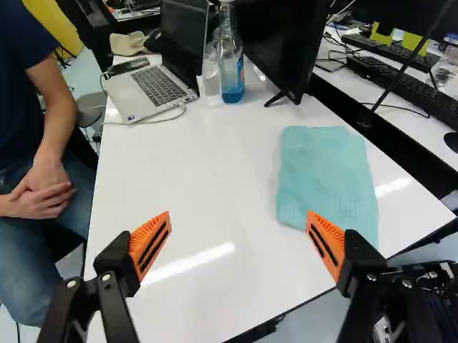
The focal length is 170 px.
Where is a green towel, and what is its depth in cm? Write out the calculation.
Location: (325, 172)
Opposite edges: (276, 184), (374, 186)
Span in pixels = √((374 - 276)² + (186 - 184)²) = 98 px
True span ≈ 17.0 cm
Distance = focal length · true span / span in pixels = 170 · 17.0 / 98 = 29.5 cm
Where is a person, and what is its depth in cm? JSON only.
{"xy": [46, 164], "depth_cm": 48.0}
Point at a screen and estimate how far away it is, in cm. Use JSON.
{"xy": [279, 43], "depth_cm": 42.4}
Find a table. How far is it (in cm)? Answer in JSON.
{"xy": [194, 164], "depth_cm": 37.6}
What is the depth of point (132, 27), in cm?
109.2
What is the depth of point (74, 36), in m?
2.886
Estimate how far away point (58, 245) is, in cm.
59.4
